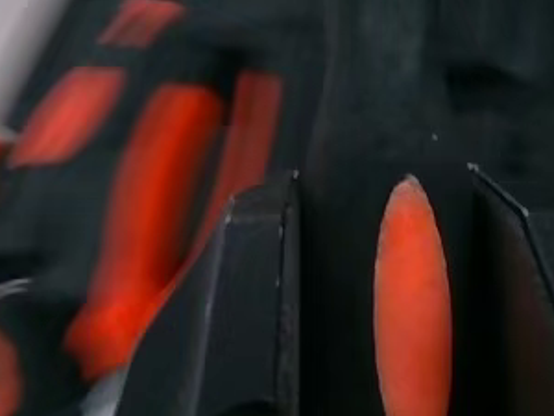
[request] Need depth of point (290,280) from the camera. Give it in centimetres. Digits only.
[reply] 7.1
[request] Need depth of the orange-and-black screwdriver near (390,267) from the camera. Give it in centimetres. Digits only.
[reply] 7.7
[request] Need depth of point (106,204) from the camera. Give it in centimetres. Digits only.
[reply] 19.5
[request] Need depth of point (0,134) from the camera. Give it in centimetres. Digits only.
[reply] 23.1
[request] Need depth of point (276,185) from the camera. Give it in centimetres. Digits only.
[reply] 9.0
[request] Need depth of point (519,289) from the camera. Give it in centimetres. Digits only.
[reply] 7.2
